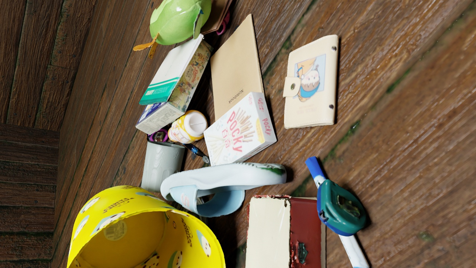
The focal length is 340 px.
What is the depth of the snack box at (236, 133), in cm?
56.9
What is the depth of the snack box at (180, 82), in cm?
75.4
